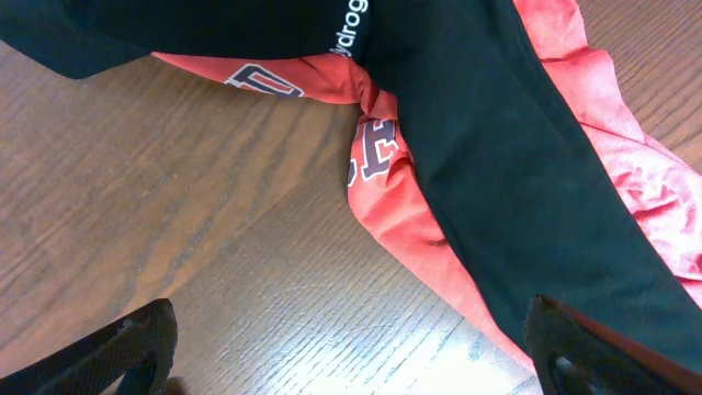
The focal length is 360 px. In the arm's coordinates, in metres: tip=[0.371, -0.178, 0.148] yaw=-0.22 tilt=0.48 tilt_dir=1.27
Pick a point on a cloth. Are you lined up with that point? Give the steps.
Cloth: pixel (656, 182)
Going straight down, the gripper lands at: (338, 257)
Error right in the picture ≈ 0.225 m
Error up in the picture ≈ 0.054 m
Picture right, in the arm's axes = (cos(yaw), sin(yaw)) = (cos(-0.22), sin(-0.22)) = (0.976, -0.218)
Picture up, in the arm's axes = (-sin(yaw), cos(yaw)) = (0.218, 0.976)
Move = error right × picture right + error up × picture up = 0.225 × (0.976, -0.218) + 0.054 × (0.218, 0.976) = (0.231, 0.004) m
New position = tip + move = (0.371, -0.178) + (0.231, 0.004) = (0.602, -0.174) m
Length of the move = √(0.231² + 0.004²) = 0.231 m
Lined up (within 0.02 m)? 0.231 ≥ 0.02, so no
